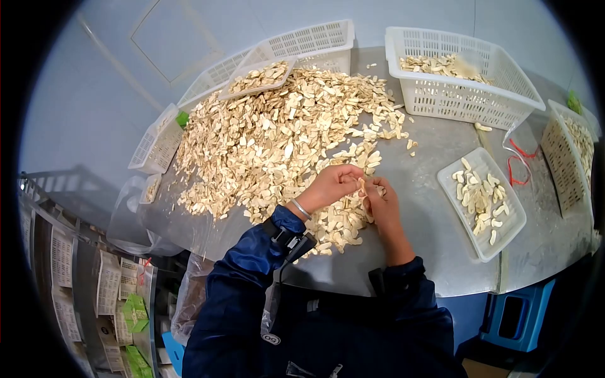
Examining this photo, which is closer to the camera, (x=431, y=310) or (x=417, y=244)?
(x=431, y=310)

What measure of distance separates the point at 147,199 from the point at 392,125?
149.6cm

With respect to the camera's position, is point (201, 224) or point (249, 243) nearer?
point (249, 243)

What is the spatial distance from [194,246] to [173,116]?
0.784 meters

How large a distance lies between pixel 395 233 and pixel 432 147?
1.048ft

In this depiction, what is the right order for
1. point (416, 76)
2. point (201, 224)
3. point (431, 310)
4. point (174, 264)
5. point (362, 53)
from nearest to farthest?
point (431, 310), point (416, 76), point (201, 224), point (362, 53), point (174, 264)

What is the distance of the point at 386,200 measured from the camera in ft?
1.189

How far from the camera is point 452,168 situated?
16.67 inches

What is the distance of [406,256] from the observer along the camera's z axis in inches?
12.61

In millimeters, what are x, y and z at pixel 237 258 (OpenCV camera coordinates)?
(-143, 136, 326)

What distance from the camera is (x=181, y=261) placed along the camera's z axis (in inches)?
61.47

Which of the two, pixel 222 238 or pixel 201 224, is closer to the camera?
pixel 222 238

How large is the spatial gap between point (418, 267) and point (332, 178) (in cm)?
25.0

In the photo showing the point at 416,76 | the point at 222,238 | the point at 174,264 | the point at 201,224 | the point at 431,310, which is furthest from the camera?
the point at 174,264

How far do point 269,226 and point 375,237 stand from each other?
26.2 centimetres

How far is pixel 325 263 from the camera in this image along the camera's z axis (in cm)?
44.8

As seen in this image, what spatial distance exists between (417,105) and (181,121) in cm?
149.1

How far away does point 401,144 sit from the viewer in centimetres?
52.0

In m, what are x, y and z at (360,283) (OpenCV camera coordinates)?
(0.111, 0.224, 0.396)

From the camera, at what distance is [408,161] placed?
0.490 m

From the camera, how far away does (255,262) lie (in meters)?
0.330

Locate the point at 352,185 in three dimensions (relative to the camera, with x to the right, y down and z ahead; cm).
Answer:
(7.8, -0.2, 37.7)

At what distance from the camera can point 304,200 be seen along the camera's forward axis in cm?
35.2
